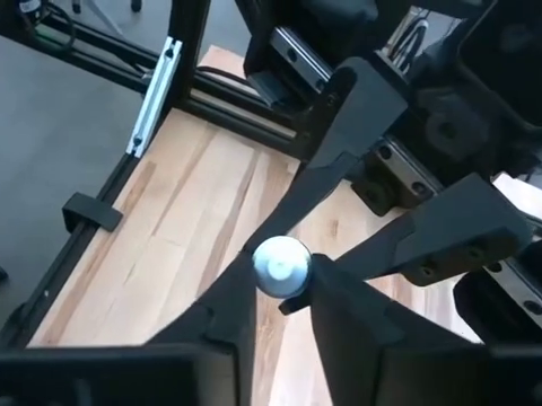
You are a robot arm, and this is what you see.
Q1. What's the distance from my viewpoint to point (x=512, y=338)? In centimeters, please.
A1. 16.5 centimetres.

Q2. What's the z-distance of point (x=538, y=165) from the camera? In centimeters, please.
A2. 14.6 centimetres.

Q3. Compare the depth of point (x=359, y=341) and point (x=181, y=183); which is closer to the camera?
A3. Point (x=359, y=341).

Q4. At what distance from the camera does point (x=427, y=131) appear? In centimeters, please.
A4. 15.2 centimetres.

